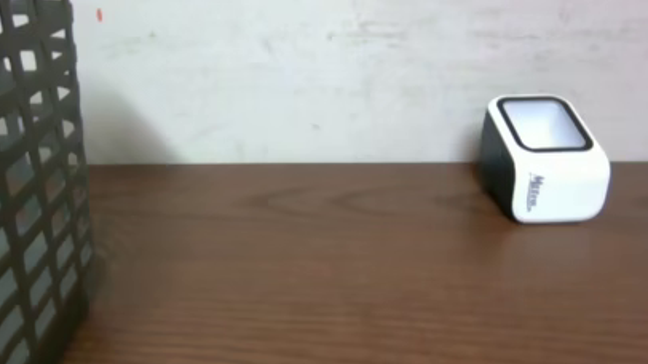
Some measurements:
- the white barcode scanner at pixel <546, 170> aperture needed: 4.5 inches
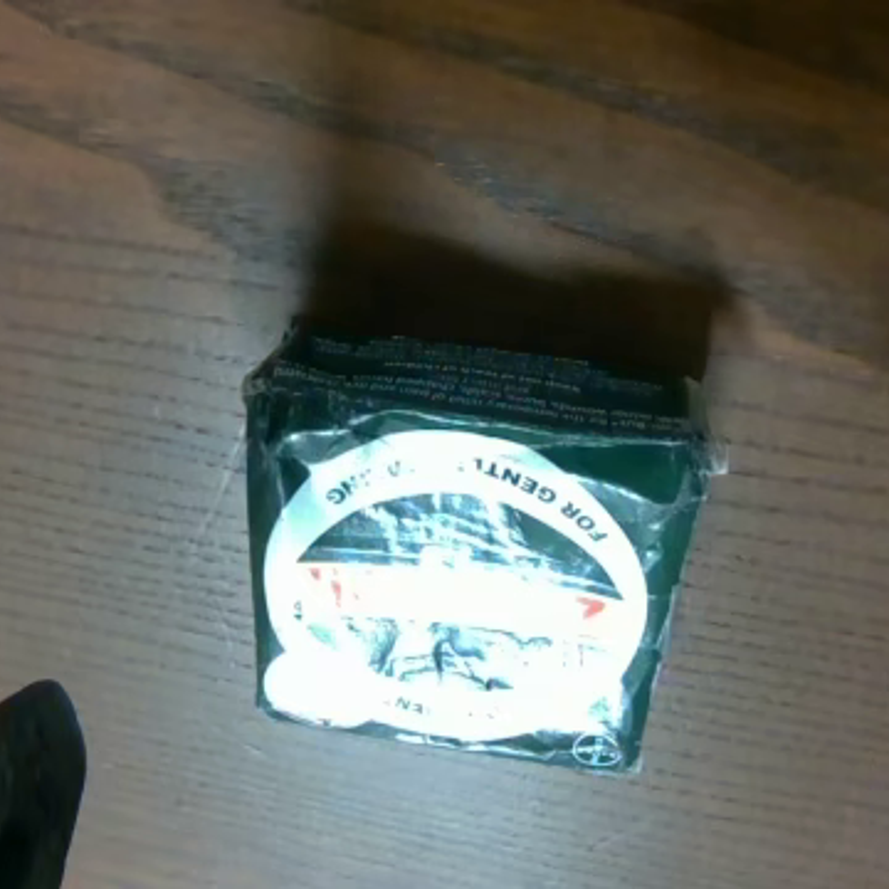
- the packet at pixel <482, 477> aperture needed: 2.4 inches
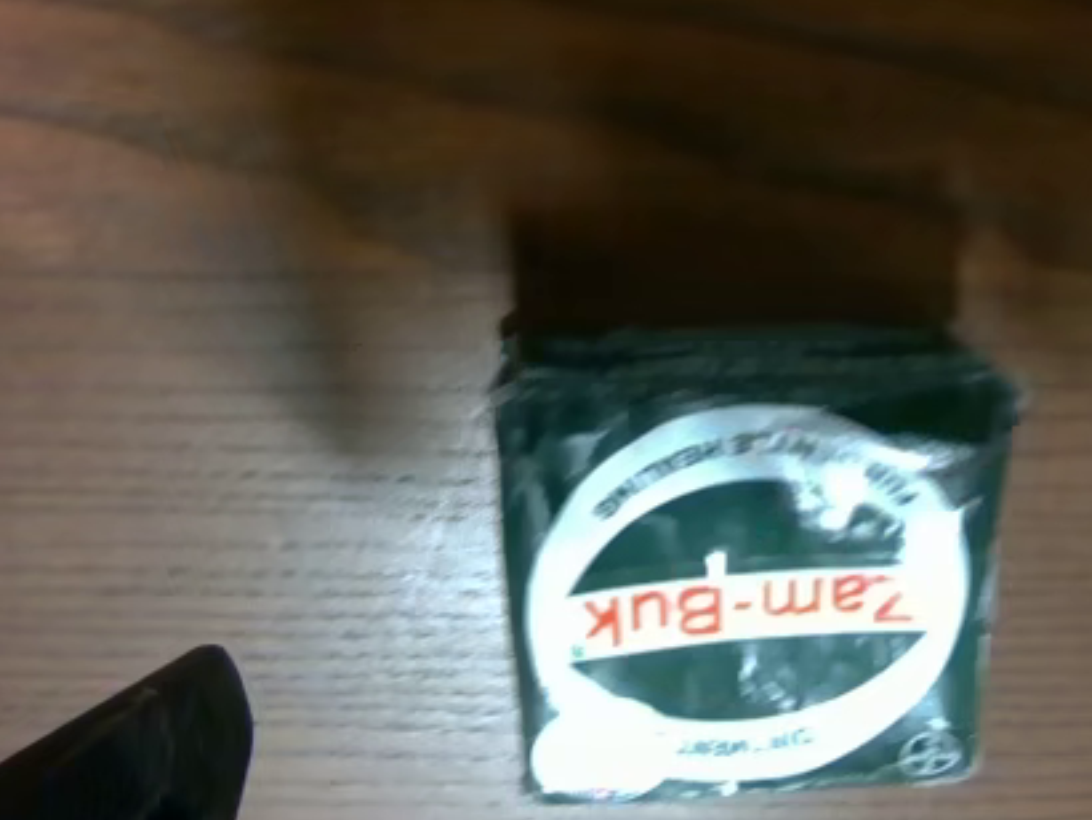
- the dark green Zam-Buk ointment box at pixel <752, 472> aperture needed: 2.4 inches
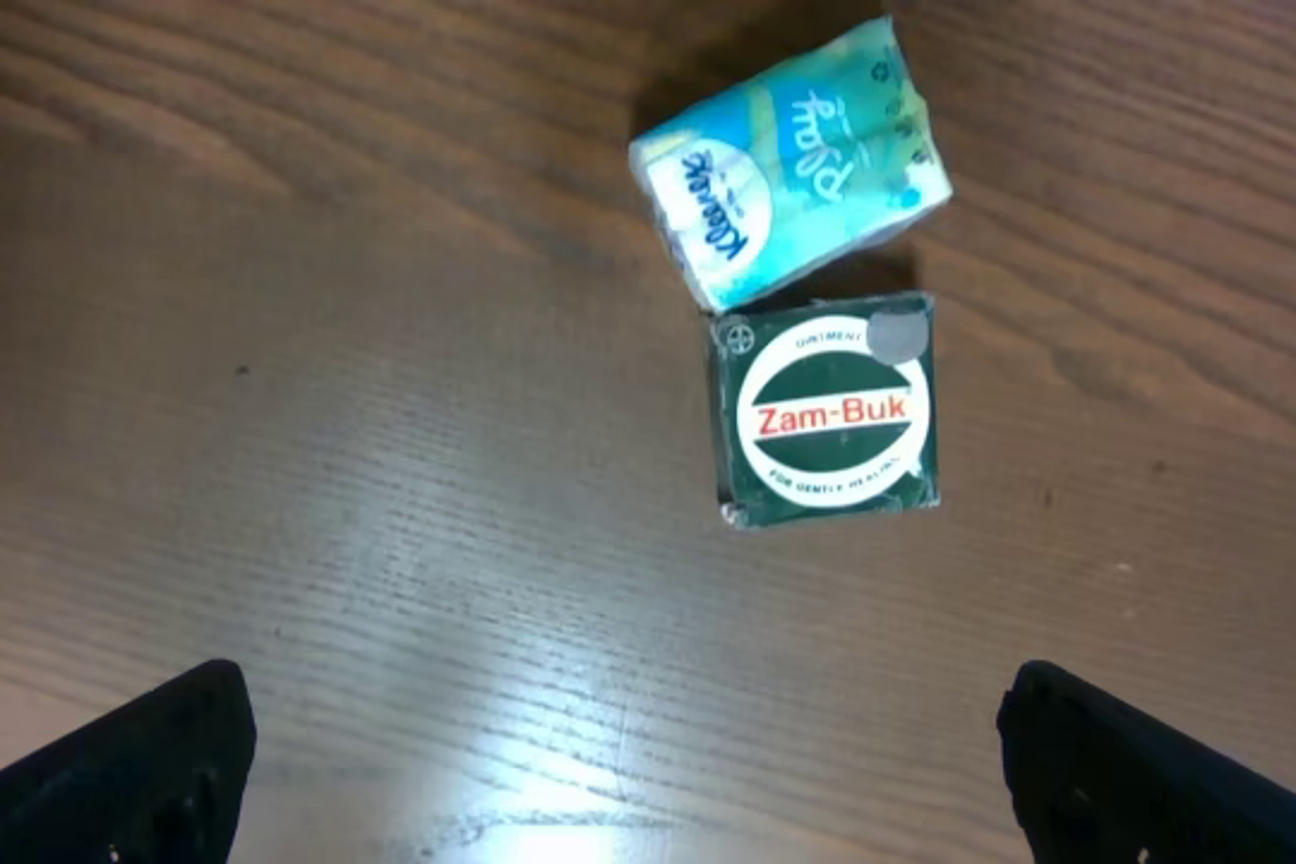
- the green Zam-Buk box at pixel <819, 368> aperture needed: 2.4 inches
